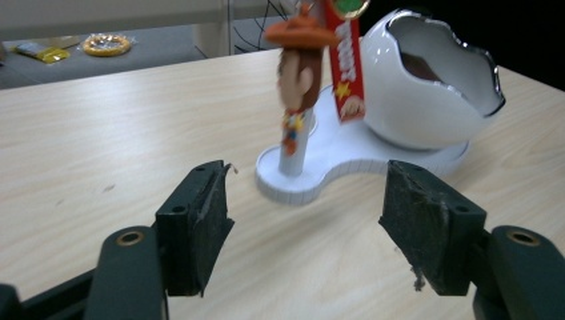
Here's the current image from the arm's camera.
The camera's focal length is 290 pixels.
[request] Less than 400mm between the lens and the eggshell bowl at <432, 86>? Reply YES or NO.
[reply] YES
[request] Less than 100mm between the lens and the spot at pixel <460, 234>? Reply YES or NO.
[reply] YES
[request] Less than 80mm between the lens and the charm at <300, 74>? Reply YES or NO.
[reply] NO
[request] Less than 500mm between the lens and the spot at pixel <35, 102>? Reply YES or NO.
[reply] YES
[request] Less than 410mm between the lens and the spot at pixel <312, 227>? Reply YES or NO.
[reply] YES
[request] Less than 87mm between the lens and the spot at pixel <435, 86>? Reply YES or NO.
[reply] NO
